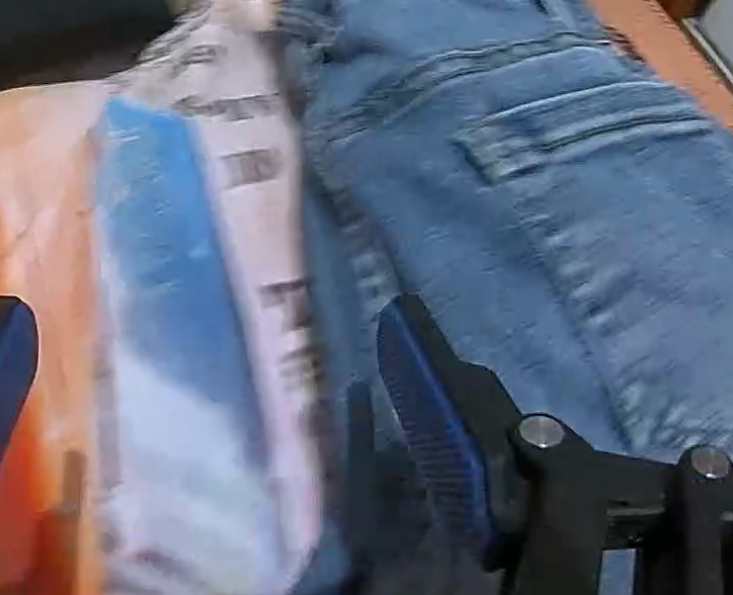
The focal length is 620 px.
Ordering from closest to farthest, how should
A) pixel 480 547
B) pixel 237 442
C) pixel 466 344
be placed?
pixel 480 547, pixel 466 344, pixel 237 442

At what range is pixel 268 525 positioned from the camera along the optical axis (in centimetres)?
16.7

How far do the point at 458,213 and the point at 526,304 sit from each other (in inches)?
1.32

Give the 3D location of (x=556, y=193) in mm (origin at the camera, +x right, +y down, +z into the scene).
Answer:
(54, -26, 169)

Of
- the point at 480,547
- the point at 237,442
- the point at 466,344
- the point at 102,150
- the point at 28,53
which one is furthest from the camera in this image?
the point at 28,53

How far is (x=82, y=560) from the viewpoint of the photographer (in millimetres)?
157

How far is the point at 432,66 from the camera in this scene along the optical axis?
0.188m

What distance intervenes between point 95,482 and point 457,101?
15.9 centimetres

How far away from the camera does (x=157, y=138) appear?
0.756 ft

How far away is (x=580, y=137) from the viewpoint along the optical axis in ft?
0.584

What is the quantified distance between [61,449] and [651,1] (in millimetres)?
591

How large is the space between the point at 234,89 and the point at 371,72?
84mm

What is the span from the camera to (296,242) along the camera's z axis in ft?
0.696

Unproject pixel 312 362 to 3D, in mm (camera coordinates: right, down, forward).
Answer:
(-16, 20, 194)

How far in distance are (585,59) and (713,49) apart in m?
1.464

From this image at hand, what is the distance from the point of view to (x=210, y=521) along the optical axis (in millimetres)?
167

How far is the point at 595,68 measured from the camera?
0.621 feet

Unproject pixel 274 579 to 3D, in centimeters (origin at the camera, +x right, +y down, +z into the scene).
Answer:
(-2.0, 7.9, 15.8)

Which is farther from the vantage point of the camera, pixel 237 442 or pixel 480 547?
pixel 237 442

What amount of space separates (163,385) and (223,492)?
0.132ft

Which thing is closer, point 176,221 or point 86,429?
point 86,429

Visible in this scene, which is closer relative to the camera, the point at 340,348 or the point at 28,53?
the point at 340,348

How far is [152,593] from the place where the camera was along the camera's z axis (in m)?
0.154
